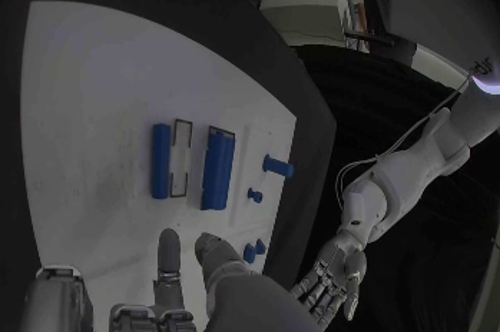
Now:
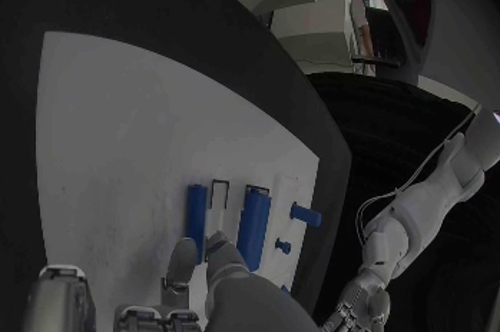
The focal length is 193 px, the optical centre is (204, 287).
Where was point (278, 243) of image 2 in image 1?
[250, 193]
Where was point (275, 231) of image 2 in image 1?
[246, 180]
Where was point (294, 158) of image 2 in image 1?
[267, 113]
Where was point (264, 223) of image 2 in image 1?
[229, 164]
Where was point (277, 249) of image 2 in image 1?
[249, 199]
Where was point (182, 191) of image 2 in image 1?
[147, 129]
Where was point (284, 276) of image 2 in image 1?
[260, 231]
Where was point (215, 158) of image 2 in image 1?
[181, 103]
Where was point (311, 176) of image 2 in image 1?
[287, 134]
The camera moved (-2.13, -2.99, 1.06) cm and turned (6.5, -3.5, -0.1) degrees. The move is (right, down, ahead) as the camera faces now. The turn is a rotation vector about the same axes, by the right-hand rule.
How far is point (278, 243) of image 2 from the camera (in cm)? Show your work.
Same point in image 1: (250, 193)
Lens distortion: too large to triangulate
Depth ≈ 25.6 cm
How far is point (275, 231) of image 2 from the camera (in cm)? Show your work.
Same point in image 1: (246, 180)
Lens distortion: too large to triangulate
Depth ≈ 25.1 cm
